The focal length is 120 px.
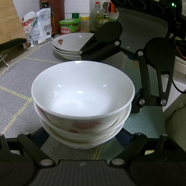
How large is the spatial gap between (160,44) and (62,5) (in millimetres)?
562

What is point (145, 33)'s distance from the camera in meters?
0.139

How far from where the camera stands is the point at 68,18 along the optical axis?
22.34 inches

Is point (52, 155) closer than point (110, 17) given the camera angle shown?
Yes

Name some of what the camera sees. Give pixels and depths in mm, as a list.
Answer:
- bag (41, 28): 412 mm
- grey mat (2, 103): 201 mm

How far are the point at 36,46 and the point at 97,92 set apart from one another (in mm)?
399

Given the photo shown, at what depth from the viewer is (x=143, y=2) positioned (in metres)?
0.105

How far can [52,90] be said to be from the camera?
0.144 metres

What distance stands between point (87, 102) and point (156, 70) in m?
0.097

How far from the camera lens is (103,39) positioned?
0.570 ft

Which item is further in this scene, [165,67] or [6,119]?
[6,119]

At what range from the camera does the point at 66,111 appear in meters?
0.148

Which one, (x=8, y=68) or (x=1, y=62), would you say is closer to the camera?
(x=8, y=68)

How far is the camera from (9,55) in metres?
0.377

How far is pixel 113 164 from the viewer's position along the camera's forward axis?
5.6 cm

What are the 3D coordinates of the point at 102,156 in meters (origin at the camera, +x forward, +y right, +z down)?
(0.147, 0.015, 0.085)

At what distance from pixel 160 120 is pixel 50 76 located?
0.655 feet

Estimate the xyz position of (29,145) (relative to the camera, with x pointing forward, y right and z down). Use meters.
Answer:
(0.070, -0.043, 0.036)
